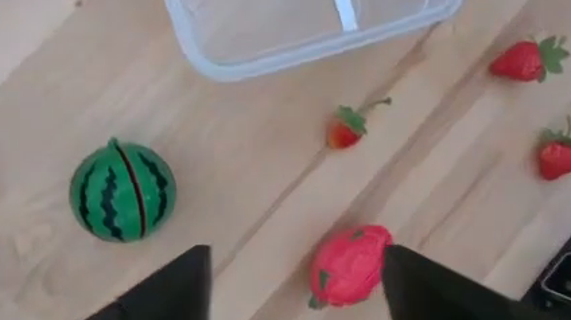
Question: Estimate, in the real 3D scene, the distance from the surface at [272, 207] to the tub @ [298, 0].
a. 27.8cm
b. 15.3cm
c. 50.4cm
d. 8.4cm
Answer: b.

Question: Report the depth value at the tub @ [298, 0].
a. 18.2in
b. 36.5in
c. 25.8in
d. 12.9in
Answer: d.

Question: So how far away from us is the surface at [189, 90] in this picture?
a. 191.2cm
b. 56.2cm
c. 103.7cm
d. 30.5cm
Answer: d.

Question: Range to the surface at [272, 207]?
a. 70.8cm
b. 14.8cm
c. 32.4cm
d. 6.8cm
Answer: c.

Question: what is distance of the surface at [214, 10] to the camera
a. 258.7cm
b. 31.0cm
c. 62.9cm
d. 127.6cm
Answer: b.

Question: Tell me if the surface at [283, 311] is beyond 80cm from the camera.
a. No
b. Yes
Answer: a.

